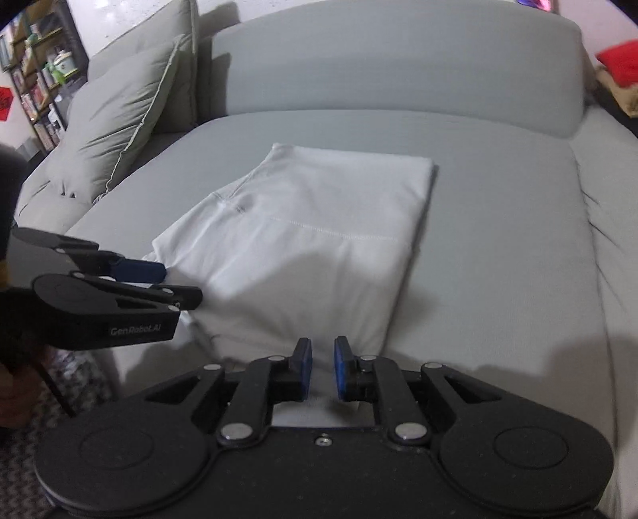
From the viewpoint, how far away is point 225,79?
603 millimetres

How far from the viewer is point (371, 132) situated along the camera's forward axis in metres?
0.403

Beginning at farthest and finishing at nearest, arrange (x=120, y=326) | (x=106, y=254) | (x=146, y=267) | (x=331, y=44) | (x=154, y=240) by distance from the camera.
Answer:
1. (x=331, y=44)
2. (x=154, y=240)
3. (x=146, y=267)
4. (x=106, y=254)
5. (x=120, y=326)

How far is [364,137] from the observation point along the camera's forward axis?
39.4 centimetres

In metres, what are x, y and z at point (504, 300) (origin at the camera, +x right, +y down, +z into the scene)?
(0.136, 0.017, 0.193)

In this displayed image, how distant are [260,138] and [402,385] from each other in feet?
1.589

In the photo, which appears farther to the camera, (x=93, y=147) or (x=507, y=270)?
(x=93, y=147)

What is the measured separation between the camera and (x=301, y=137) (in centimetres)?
43.2

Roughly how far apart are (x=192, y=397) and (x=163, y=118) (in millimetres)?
828

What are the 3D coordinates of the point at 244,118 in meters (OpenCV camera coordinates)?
(-0.173, -0.343, 0.561)

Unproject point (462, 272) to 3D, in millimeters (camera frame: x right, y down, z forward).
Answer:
(109, -4, 217)

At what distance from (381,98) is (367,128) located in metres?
0.122

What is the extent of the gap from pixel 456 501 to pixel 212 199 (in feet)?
1.170

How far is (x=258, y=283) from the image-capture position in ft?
0.745

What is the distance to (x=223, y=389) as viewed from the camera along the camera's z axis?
0.269 feet

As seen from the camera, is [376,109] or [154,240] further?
[376,109]

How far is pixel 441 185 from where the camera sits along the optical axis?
0.295m

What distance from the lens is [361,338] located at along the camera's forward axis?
18.5cm

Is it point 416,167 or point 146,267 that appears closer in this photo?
point 146,267

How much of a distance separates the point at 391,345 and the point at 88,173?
2.361 ft

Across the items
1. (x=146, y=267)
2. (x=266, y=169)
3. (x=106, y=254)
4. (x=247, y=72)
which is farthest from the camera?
(x=247, y=72)

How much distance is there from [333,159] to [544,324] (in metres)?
0.304

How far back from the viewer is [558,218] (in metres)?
0.240
